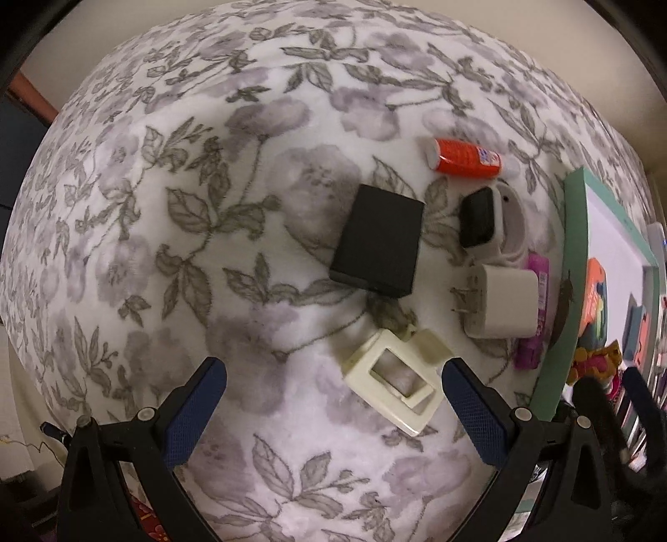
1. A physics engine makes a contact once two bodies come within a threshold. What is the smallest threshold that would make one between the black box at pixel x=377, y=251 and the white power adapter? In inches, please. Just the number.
1.5
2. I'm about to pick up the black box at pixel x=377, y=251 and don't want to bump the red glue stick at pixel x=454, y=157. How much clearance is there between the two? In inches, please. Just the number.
1.5
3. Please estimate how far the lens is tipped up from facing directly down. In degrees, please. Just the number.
9
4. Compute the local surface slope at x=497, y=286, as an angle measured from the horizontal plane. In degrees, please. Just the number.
1
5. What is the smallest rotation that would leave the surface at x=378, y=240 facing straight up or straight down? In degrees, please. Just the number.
4
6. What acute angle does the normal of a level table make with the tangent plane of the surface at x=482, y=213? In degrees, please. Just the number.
16
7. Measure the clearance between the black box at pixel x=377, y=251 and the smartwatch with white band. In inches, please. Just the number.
1.3
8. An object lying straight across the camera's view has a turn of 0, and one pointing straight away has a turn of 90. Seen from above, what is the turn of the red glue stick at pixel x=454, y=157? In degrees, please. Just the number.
1
